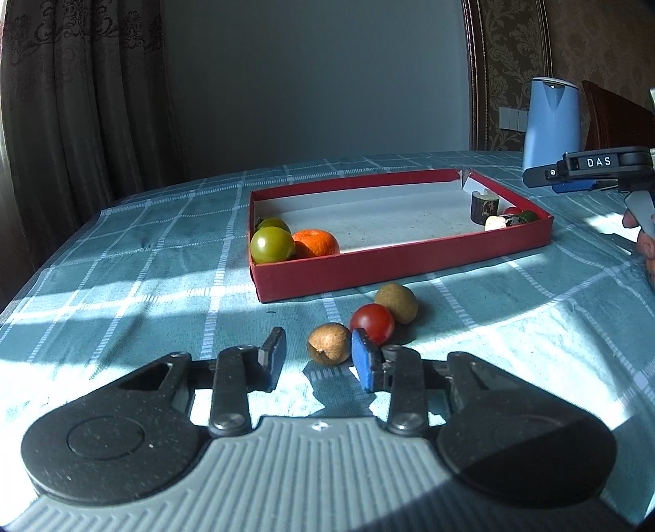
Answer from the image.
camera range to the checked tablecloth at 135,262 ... 300 millimeters
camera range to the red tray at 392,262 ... 231 millimeters
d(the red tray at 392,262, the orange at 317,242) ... 60 millimeters
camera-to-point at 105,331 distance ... 198 millimeters
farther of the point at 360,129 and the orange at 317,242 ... The point at 360,129
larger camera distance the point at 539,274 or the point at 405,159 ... The point at 405,159
